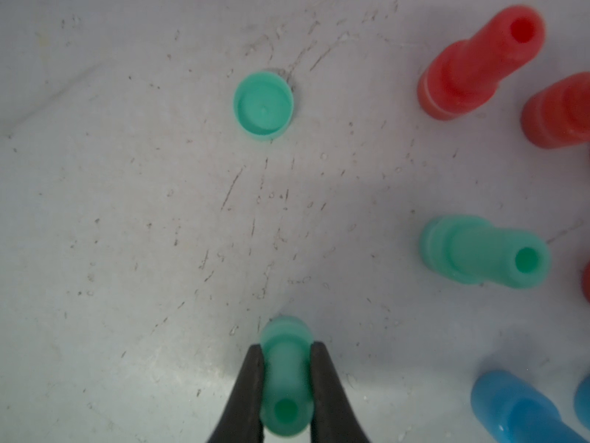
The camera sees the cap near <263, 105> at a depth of 4.4 in.
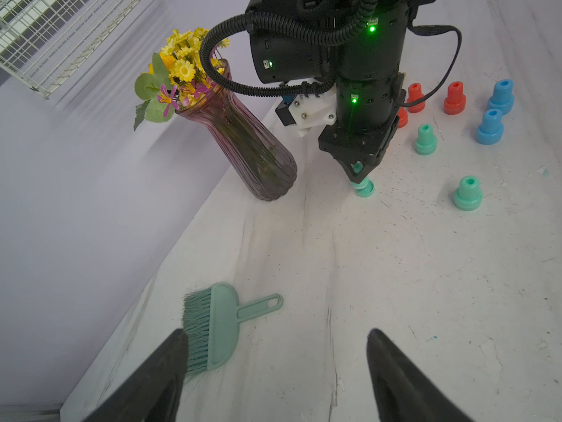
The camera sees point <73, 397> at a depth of 18.8 in.
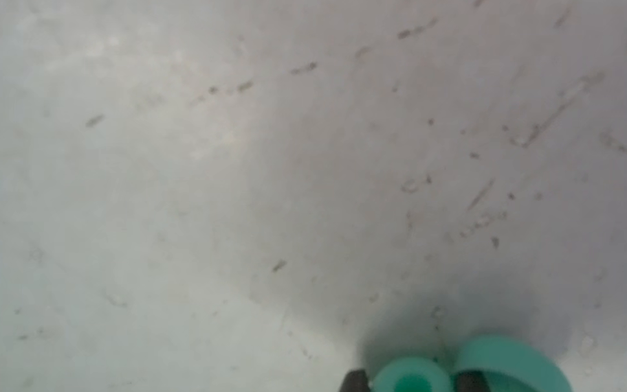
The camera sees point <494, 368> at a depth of 3.4 in.
